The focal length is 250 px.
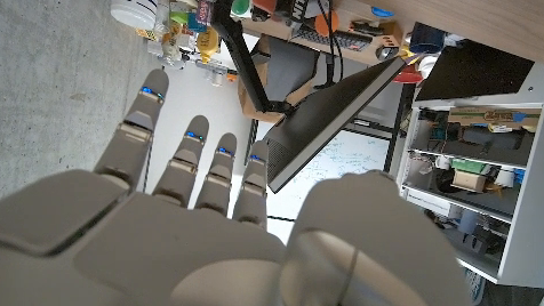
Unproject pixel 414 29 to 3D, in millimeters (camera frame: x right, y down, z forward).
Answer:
(396, -321, 736)

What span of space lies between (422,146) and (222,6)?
7.293 ft

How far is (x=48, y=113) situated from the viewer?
66.6 cm

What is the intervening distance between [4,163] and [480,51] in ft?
4.235

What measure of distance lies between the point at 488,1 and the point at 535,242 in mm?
1830

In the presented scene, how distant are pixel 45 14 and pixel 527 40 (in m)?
1.017

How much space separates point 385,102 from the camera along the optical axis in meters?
2.226

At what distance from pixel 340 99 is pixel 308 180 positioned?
1532 mm

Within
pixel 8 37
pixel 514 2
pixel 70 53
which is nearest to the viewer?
pixel 514 2

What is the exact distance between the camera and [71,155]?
825 millimetres

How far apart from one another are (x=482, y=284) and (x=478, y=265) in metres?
0.437

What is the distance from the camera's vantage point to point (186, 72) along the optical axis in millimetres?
2055

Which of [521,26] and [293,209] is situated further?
[293,209]

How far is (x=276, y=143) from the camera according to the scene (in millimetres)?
689

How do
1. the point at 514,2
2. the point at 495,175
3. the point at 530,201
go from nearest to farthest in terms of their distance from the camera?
the point at 514,2
the point at 530,201
the point at 495,175

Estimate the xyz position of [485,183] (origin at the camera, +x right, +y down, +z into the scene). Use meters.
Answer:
(1.454, 0.192, 1.832)

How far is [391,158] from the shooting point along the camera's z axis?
222.2 centimetres

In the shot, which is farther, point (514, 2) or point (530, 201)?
point (530, 201)

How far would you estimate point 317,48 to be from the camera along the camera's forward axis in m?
1.187

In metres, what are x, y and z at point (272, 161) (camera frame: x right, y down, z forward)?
(0.000, 0.019, 0.609)

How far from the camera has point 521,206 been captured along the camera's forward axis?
4.970 feet

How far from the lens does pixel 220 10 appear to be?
0.625 m

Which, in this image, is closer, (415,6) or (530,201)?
(415,6)
